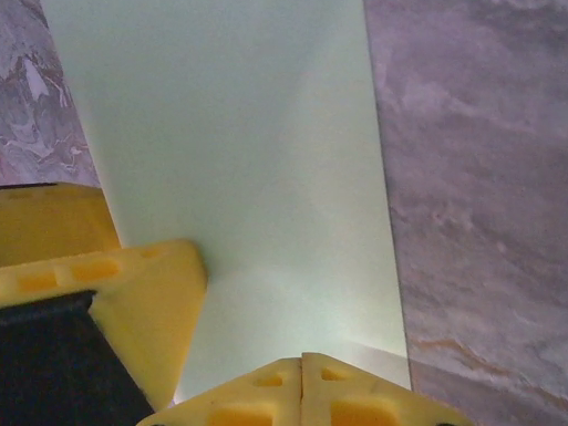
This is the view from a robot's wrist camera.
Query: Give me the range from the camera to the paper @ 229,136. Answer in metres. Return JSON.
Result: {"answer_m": 0.106}
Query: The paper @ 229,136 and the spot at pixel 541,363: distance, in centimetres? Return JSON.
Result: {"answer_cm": 8.0}
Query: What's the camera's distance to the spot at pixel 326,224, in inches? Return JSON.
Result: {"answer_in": 3.8}
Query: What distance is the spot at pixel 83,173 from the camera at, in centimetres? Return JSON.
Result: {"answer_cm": 19.2}
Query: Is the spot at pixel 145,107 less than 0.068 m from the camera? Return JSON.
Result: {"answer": false}
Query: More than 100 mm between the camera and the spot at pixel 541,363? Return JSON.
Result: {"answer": false}
